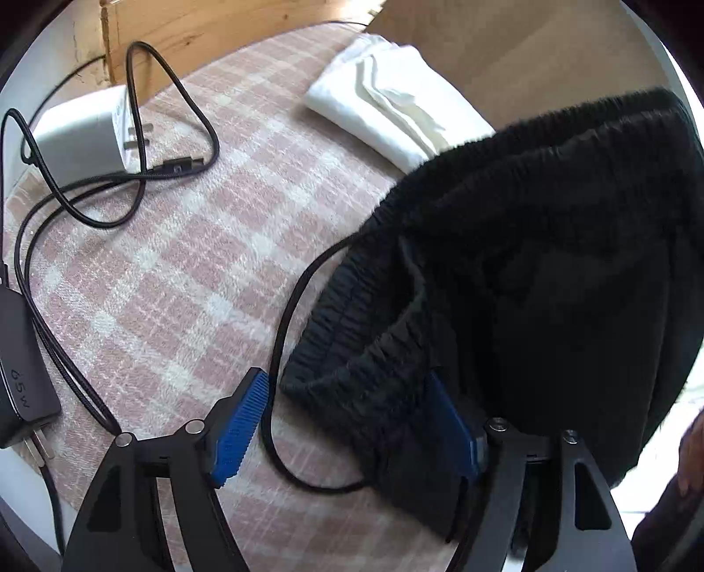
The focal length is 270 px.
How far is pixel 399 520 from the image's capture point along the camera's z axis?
139 mm

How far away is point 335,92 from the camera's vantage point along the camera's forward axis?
0.486 feet

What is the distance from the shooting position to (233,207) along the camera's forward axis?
0.13m

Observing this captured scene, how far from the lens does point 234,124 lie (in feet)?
0.46

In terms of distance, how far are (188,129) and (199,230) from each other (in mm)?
75

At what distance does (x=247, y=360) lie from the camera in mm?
123

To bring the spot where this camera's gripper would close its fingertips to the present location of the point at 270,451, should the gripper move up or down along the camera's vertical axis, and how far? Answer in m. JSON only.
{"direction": "down", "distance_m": 0.043}

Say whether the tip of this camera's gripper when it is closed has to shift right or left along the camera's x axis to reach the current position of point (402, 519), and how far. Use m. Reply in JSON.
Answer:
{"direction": "right", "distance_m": 0.038}

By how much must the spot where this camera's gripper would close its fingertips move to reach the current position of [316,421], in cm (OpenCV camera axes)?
(-1.7, 3.1, 0.1)

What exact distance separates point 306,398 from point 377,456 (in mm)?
56

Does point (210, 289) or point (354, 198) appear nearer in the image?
point (210, 289)

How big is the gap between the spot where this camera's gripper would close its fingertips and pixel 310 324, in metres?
0.03

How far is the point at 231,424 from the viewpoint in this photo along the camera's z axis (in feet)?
0.24

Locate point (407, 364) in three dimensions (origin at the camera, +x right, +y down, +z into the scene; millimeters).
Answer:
(25, 29, 113)

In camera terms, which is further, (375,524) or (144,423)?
(375,524)

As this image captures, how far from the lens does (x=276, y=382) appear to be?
0.416 ft

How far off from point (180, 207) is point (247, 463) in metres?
0.14

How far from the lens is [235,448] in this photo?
72mm

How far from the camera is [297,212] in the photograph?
15.1cm

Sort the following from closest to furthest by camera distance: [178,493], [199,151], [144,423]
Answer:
[178,493] → [144,423] → [199,151]

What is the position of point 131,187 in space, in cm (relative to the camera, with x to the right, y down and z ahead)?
(-12.0, -6.1, 10.4)

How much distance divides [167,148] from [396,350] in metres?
0.17

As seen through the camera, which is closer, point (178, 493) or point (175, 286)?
point (178, 493)

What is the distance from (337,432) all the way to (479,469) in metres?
0.09

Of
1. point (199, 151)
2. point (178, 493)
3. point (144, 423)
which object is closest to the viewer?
point (178, 493)

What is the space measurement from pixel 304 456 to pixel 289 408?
0.097 ft

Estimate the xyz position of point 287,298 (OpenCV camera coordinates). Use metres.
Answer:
(-0.032, 0.001, 0.138)
